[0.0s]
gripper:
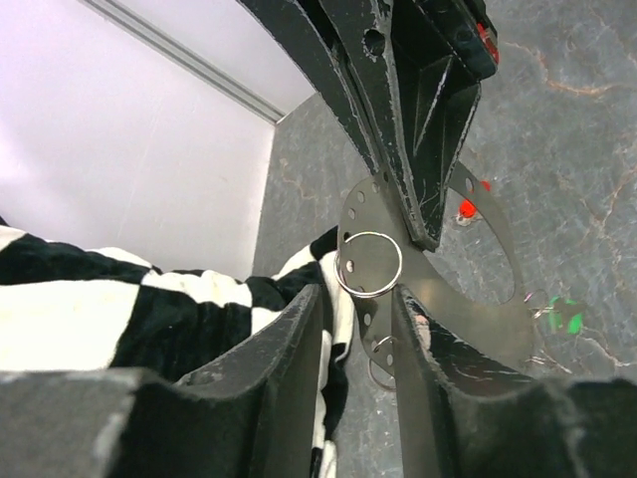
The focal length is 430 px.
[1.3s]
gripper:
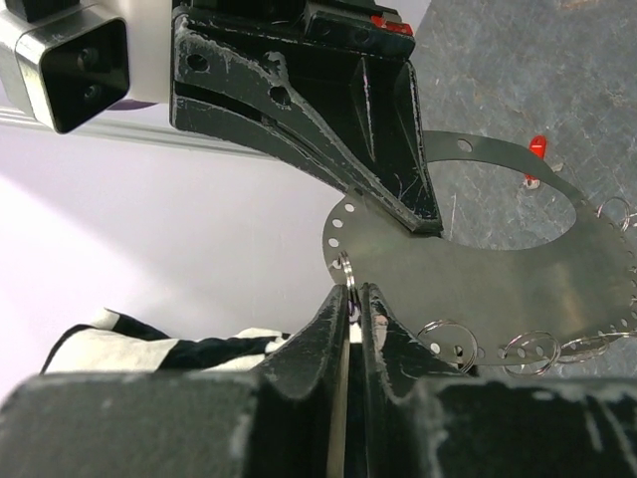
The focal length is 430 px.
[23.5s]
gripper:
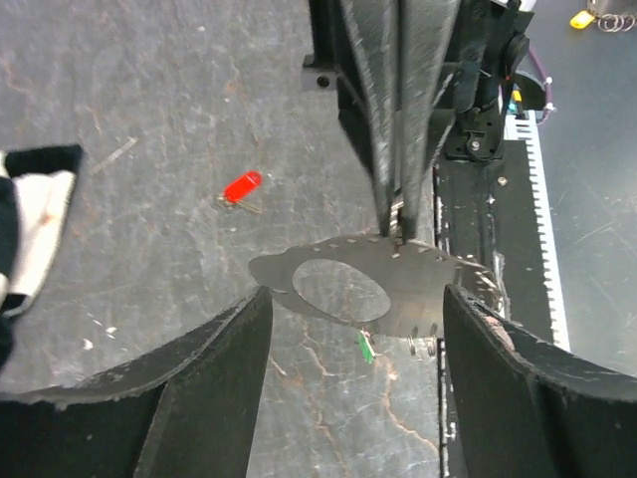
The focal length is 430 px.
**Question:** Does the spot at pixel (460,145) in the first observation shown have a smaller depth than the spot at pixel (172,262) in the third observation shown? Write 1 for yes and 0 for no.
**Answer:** 1

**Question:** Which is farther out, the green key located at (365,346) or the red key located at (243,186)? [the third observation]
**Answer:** the red key

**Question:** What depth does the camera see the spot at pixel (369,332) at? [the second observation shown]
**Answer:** 0.101m

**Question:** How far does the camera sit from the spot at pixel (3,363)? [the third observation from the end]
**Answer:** 0.418m

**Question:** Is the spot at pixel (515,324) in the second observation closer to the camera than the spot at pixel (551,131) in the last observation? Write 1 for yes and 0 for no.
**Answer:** 1

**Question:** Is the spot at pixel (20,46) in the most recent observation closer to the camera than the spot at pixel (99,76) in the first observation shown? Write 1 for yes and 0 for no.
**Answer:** 1

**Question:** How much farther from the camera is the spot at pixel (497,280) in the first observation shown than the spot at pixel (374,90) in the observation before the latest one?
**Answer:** 0.244m

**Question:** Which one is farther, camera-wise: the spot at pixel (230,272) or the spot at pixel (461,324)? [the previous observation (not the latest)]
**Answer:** the spot at pixel (230,272)

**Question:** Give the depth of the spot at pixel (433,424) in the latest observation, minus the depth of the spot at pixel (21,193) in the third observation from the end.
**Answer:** -0.284m

